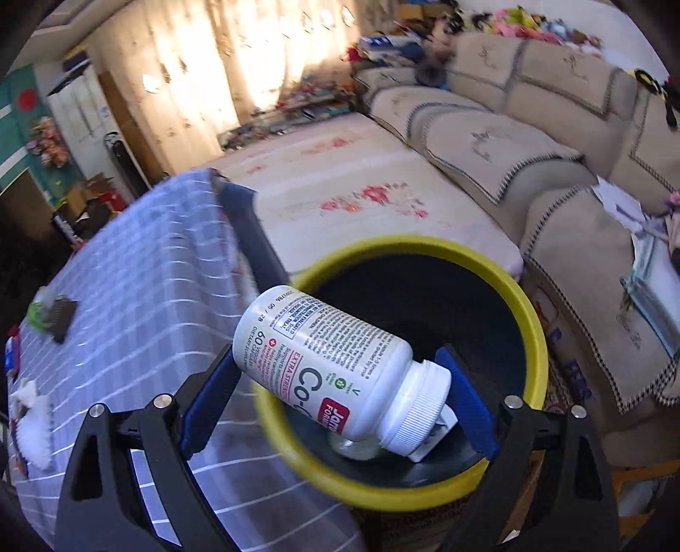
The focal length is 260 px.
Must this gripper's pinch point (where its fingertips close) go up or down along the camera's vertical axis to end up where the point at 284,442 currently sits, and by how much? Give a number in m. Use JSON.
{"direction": "down", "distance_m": 0.074}

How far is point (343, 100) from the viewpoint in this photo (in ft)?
6.391

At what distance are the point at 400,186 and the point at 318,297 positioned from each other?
3.340 feet

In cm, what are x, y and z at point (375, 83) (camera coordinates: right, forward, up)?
(27.5, 148.2, 138.8)

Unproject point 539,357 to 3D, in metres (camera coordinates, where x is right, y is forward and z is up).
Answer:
(0.152, 0.147, -0.060)

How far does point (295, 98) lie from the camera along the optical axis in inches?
78.00

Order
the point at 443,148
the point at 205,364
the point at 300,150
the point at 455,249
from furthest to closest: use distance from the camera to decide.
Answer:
the point at 300,150 → the point at 443,148 → the point at 455,249 → the point at 205,364

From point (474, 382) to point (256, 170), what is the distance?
1.759 meters

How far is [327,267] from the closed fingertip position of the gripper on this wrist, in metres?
0.124

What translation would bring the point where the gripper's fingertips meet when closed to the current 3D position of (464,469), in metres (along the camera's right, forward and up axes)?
(0.089, 0.003, -0.100)

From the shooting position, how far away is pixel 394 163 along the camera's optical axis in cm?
126.2

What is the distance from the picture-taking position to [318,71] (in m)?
1.935

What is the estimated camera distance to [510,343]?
18.9 cm

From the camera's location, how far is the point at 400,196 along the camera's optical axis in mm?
1064

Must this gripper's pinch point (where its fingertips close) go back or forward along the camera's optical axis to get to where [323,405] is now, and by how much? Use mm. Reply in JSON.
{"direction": "back", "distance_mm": 44}

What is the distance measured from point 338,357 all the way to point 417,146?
1422 mm

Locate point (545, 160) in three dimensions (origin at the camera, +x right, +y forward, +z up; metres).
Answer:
(0.712, 0.615, 0.401)

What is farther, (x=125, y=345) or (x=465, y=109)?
(x=465, y=109)

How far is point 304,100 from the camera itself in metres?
1.935

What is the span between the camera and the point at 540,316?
2.332 feet

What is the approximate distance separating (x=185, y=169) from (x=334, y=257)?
2.759 meters

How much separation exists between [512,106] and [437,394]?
1621mm

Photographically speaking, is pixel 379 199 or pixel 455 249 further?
pixel 379 199

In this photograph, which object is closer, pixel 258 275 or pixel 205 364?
pixel 205 364

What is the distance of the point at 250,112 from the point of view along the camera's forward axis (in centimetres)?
210.7

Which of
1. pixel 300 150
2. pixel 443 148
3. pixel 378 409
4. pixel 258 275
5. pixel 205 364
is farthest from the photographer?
pixel 300 150

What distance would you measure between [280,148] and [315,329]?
1.943 m
